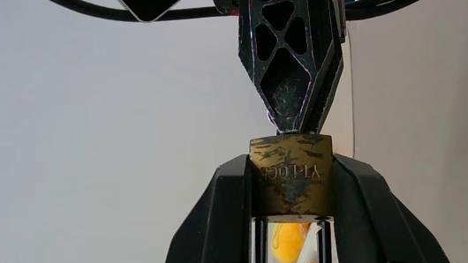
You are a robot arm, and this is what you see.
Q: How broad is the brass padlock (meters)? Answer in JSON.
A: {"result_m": 0.020}
